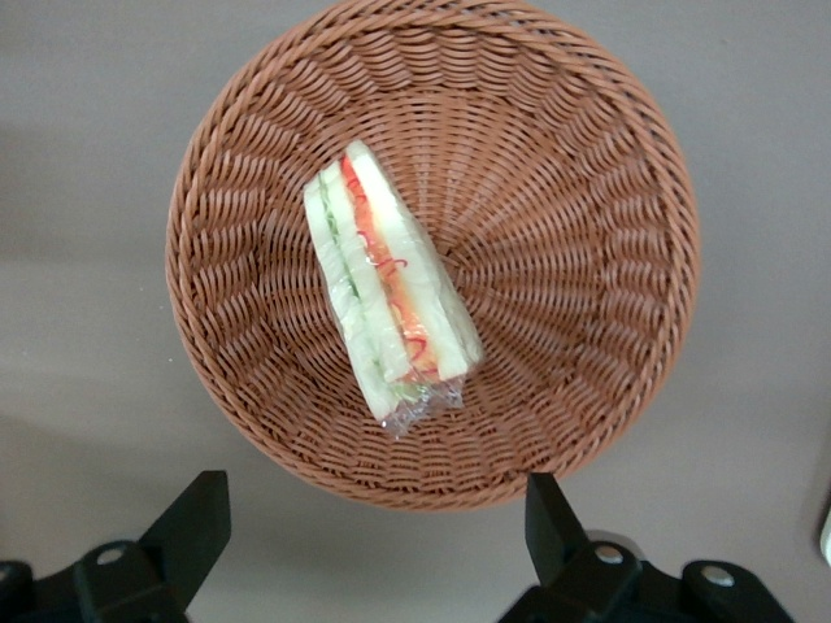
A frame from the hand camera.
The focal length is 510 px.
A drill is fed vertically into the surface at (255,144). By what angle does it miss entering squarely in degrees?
63
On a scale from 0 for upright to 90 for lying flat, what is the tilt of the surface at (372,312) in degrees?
40
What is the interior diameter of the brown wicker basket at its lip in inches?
11
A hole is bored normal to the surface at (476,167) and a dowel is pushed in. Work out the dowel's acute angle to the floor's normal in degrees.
6
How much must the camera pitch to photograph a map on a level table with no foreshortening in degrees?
17
